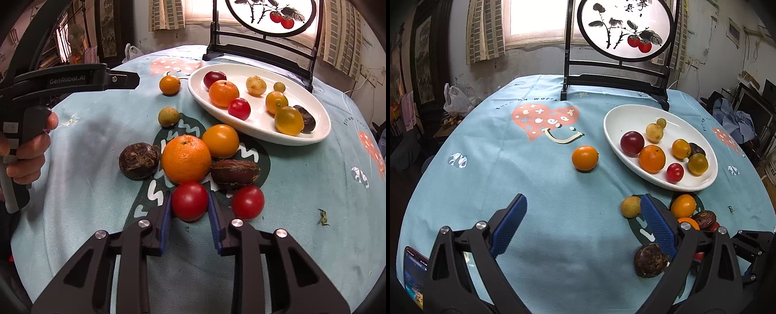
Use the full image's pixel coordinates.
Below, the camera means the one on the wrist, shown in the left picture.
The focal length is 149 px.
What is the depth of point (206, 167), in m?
0.126
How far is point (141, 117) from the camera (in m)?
0.210
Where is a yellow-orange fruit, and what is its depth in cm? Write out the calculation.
Position in the image: (221, 141)
Opposite edges: (213, 125), (231, 156)
Apparent size = √((231 − 213)² + (156 − 125)²) = 36 px
Real size ≈ 3.6 cm
Depth = focal length × real size ÷ apparent size = 149 × 3.6 ÷ 36 = 14.9 cm
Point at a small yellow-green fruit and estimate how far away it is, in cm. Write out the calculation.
Position in the image: (168, 116)
Opposite edges: (157, 117), (180, 117)
Apparent size = 180 − 157 = 23 px
Real size ≈ 2.9 cm
Depth = focal length × real size ÷ apparent size = 149 × 2.9 ÷ 23 = 18.8 cm
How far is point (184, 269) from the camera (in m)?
0.092
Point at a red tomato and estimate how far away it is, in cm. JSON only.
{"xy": [190, 201], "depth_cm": 10.5}
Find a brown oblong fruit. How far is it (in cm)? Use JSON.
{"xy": [235, 173], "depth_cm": 10.9}
